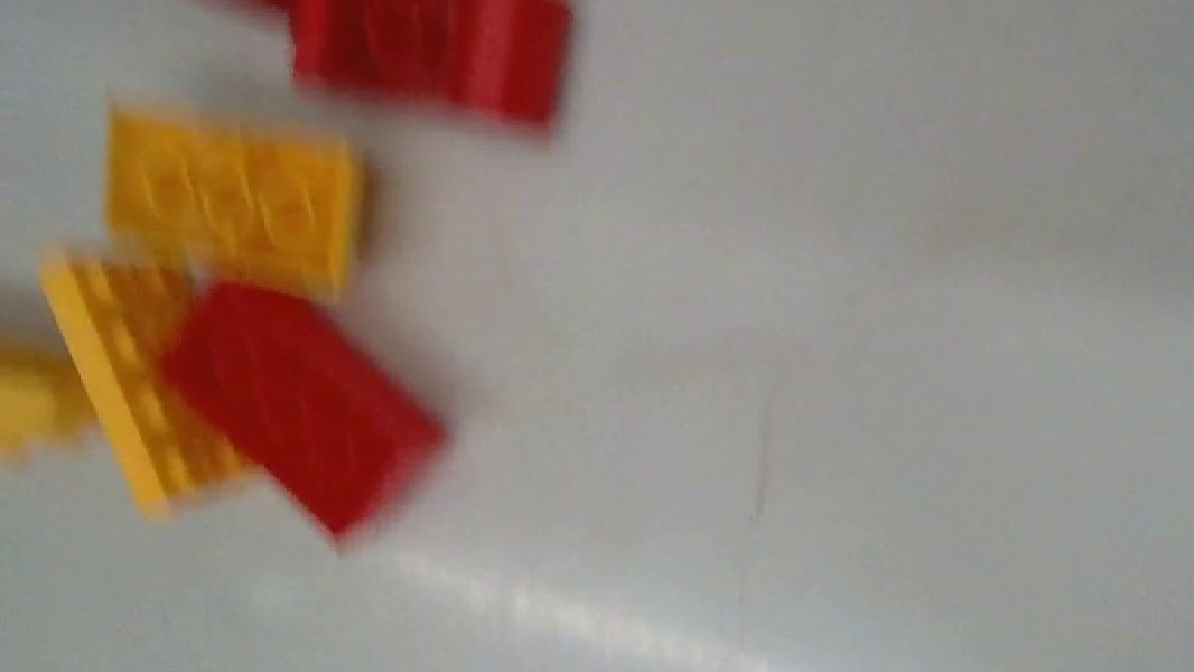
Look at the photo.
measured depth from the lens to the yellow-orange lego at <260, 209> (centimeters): 20.0
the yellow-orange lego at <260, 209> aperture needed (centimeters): 3.2
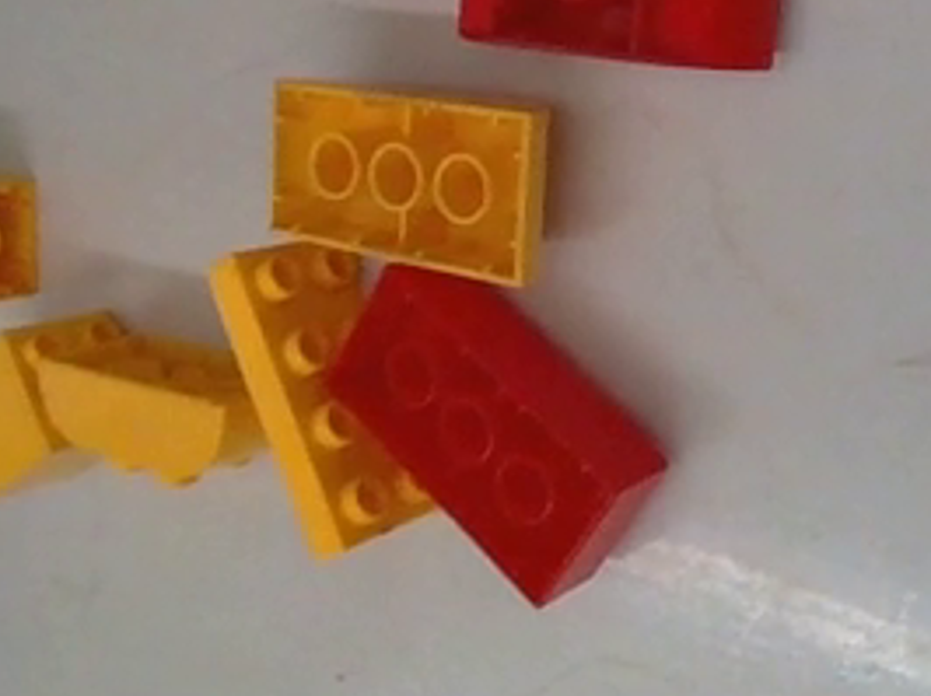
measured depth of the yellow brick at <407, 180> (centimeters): 26.5
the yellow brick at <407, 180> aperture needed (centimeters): 3.2
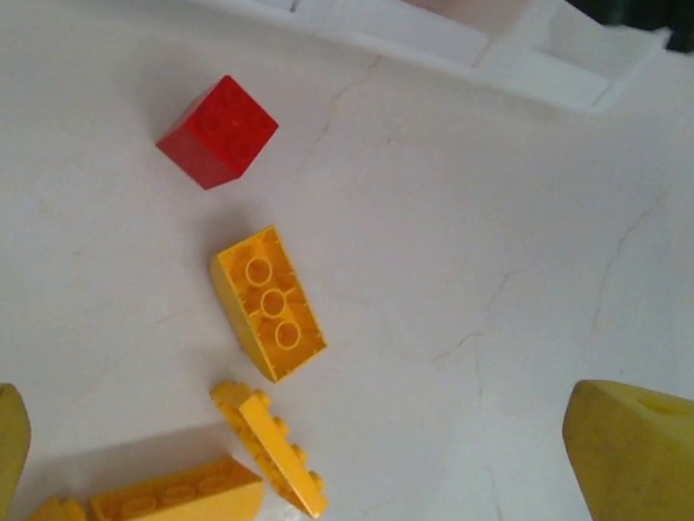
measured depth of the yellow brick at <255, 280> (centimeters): 24.3
